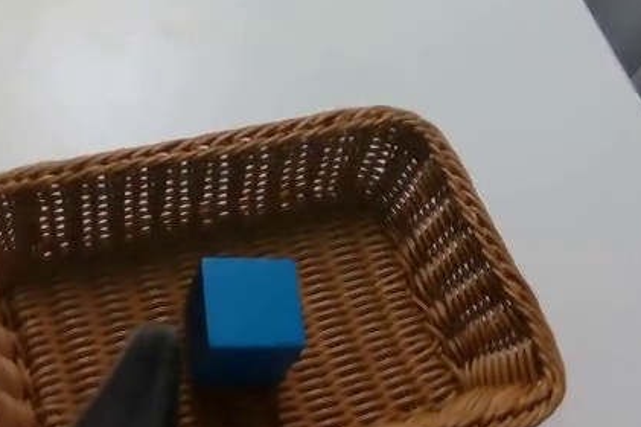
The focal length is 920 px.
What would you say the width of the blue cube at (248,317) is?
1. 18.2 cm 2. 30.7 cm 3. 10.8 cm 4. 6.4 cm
4
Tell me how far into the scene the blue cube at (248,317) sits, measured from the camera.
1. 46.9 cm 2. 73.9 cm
1
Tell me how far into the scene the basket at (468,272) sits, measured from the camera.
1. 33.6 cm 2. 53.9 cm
2
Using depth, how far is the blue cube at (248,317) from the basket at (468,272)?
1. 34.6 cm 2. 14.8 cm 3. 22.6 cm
2
